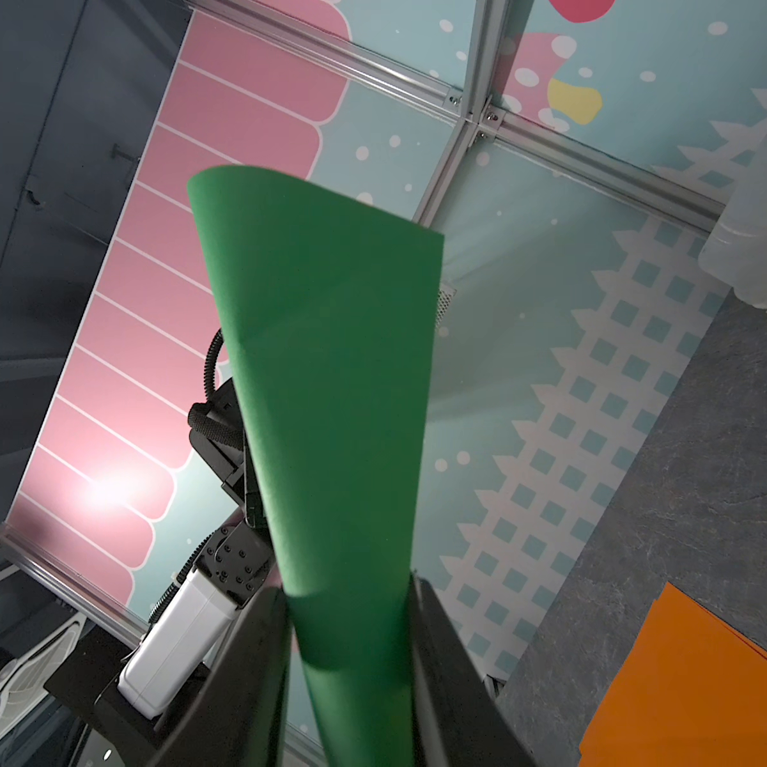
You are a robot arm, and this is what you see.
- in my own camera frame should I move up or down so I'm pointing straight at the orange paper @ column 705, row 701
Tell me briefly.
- I'd say down.
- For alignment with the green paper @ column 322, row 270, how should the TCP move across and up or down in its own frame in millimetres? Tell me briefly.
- Go 4 mm to the left and 68 mm up.
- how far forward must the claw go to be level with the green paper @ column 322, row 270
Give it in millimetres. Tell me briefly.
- About 16 mm, forward only.
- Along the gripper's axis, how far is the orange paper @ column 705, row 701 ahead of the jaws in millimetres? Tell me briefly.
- Estimated 142 mm.
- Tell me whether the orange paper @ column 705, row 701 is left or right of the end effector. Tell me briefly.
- The answer is right.
